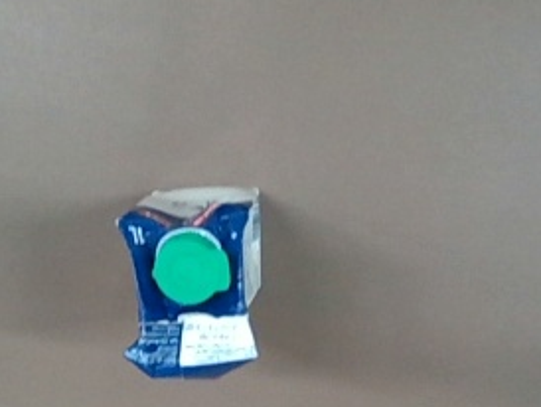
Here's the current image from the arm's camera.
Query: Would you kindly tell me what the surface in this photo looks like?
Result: It is a plain, smooth-looking brownish-grey surface with soft shadows on it.
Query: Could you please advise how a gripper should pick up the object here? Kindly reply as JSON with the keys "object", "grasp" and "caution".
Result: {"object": "carton", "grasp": "close gently on two opposite sides of the body", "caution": "avoid squeezing hard or pulling on the cap, and keep it upright in case it holds liquid"}
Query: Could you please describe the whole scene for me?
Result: A single carton with a blue top and a round green screw cap stands on a plain brownish-grey surface, seen from above. Its sides look whitish, and there is a white printed label area on the blue flap near the front. Nothing else is visible around it apart from soft shadows.
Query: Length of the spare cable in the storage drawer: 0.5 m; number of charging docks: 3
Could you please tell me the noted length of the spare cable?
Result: The spare cable is noted as 0.5 m long.
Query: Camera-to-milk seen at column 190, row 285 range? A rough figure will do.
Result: 14 inches
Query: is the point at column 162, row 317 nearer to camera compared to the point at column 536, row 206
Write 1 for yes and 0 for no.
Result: 1
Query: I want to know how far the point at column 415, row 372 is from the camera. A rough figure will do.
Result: 22 inches
